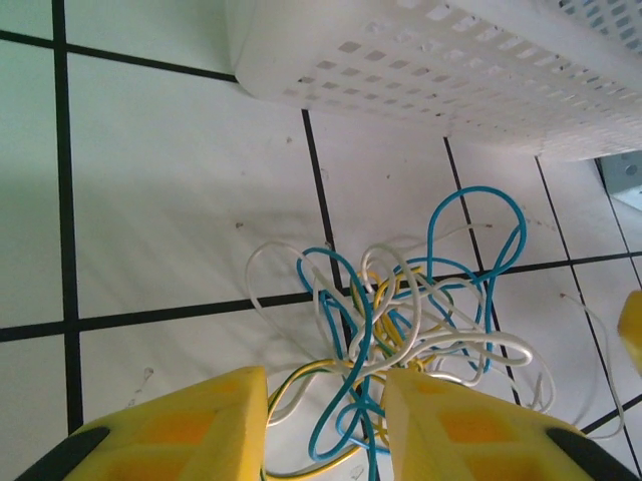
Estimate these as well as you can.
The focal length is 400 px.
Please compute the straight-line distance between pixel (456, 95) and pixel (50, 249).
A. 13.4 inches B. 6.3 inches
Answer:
B.
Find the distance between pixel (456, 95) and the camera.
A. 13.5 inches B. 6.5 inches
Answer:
B.
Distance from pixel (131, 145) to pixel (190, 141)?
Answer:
0.9 inches.
